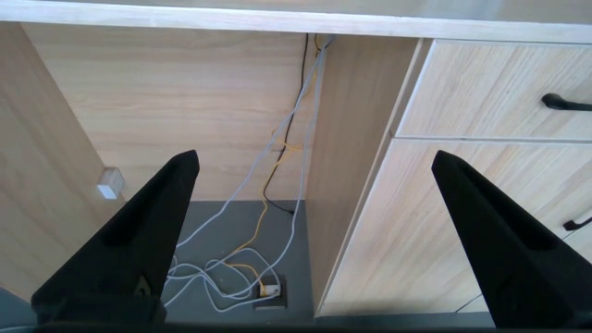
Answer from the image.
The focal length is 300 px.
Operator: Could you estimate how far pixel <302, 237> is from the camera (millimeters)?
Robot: Around 1180mm.
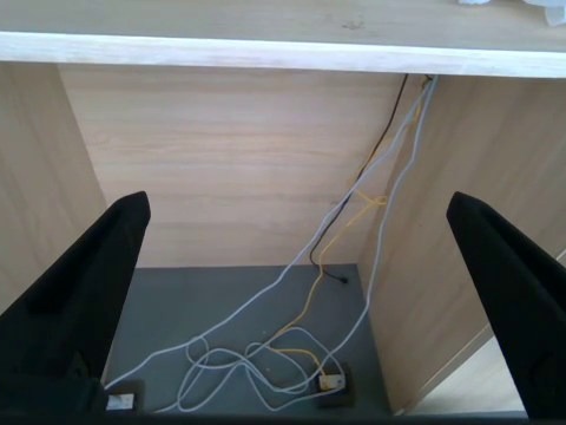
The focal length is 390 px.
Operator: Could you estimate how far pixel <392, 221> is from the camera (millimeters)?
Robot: Around 1011mm.
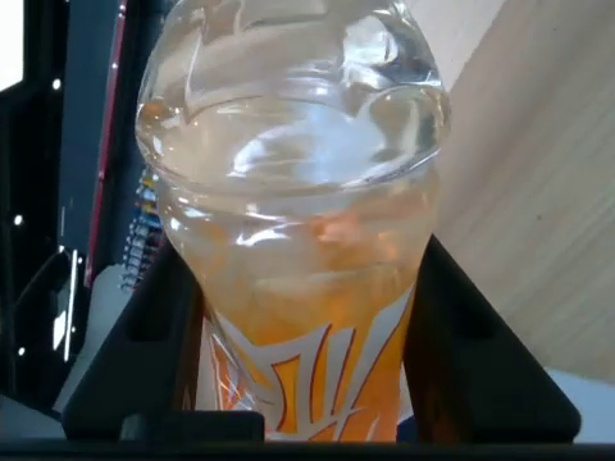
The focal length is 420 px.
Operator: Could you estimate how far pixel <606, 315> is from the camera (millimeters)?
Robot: Around 208mm.
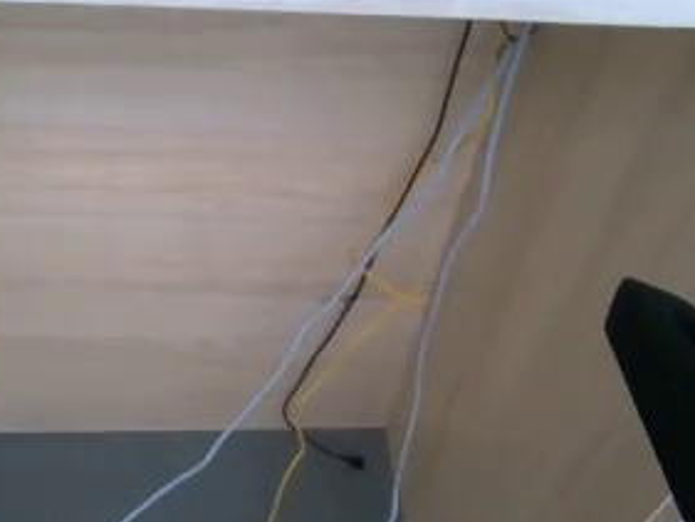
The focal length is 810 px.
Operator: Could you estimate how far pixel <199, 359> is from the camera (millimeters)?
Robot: Around 1124mm.
